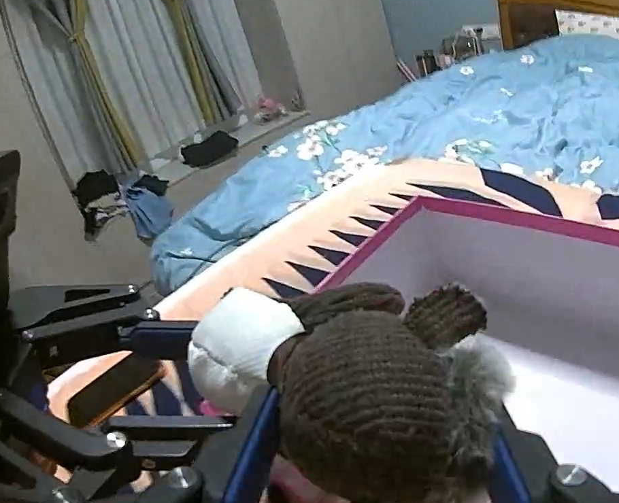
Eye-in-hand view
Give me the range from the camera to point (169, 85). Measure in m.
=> around 2.257 m
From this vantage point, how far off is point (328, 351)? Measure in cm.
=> around 10.6 cm
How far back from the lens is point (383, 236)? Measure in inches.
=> around 12.1 in
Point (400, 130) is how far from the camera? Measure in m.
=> around 1.136 m
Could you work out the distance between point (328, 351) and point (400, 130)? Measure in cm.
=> around 112.2 cm
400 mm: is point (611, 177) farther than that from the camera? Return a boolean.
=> true
